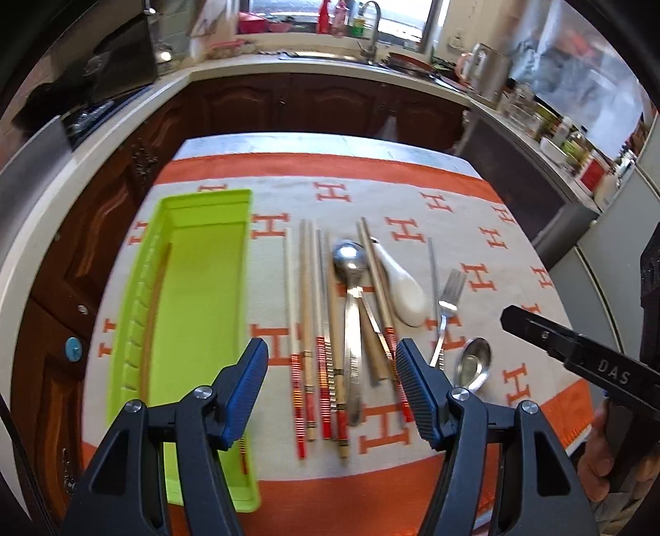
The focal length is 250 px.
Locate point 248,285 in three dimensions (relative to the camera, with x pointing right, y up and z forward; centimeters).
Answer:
(-8.2, -0.7, 25.2)

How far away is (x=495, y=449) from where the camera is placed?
6.99 inches

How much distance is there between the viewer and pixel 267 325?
232 mm

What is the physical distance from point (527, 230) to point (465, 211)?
1.586 feet

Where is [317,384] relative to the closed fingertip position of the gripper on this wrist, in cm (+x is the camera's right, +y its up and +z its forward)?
(-1.0, -5.6, 7.6)

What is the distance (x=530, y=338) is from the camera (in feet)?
0.407

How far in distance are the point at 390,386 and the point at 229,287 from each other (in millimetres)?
184

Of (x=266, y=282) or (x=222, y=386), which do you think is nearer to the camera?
(x=222, y=386)

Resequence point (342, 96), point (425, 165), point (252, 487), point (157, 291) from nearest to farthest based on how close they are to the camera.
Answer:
1. point (252, 487)
2. point (157, 291)
3. point (425, 165)
4. point (342, 96)

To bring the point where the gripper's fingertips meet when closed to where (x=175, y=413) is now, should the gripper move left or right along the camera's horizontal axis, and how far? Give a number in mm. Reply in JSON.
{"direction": "left", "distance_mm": 50}

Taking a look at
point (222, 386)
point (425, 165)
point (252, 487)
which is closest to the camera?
point (222, 386)

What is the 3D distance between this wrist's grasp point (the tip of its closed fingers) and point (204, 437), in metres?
0.083

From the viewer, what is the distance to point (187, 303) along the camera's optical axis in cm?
22.9

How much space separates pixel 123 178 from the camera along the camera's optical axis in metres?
0.371

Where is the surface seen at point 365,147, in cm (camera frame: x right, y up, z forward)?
(7.5, 27.0, 46.6)

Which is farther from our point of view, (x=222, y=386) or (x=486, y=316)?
(x=486, y=316)

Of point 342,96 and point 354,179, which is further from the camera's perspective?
point 342,96

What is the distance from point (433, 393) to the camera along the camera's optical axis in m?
0.077

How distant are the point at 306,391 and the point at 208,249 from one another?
0.188 meters

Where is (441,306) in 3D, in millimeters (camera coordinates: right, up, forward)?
(129, -30, 269)

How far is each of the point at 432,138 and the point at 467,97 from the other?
0.888 ft

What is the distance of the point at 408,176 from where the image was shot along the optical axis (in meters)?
0.418

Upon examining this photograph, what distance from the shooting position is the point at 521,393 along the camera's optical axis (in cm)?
21.5

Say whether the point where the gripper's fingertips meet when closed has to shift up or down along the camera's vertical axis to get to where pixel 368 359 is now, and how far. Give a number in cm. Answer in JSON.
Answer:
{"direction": "down", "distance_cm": 4.0}

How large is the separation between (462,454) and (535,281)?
16.50 inches

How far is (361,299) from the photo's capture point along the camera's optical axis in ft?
0.846

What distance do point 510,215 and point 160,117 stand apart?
0.893 meters
